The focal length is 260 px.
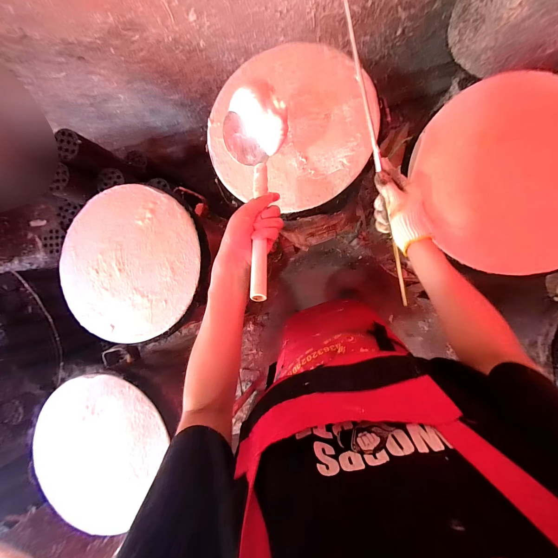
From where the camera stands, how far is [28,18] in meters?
0.830

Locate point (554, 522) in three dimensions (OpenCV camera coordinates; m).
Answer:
(0.172, 0.152, 0.164)

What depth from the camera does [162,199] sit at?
636 mm

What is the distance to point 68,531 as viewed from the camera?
0.750 m

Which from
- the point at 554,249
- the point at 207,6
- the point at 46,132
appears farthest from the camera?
the point at 46,132

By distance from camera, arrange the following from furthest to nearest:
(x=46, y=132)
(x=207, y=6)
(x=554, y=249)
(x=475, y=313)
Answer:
(x=46, y=132)
(x=207, y=6)
(x=554, y=249)
(x=475, y=313)

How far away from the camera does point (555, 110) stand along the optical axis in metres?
0.504

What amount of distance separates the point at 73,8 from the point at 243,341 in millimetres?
1437

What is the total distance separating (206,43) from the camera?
0.971 meters

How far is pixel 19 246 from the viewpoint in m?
1.877

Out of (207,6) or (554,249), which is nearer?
(554,249)

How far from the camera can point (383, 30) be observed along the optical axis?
101.5cm

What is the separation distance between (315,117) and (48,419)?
100.0 cm

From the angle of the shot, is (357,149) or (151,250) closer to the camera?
(357,149)

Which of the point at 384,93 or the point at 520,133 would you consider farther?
the point at 384,93

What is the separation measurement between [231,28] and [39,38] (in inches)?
25.93

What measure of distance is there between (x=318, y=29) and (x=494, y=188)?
35.46 inches

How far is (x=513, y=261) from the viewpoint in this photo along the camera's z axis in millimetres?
512

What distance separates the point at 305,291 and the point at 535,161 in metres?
1.090

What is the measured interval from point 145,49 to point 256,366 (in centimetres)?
148.1

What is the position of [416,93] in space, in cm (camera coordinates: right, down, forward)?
(66.7, -89.9, 127.0)

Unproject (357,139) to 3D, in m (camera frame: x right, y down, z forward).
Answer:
(0.166, -0.298, 0.557)

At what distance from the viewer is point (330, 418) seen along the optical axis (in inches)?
9.98
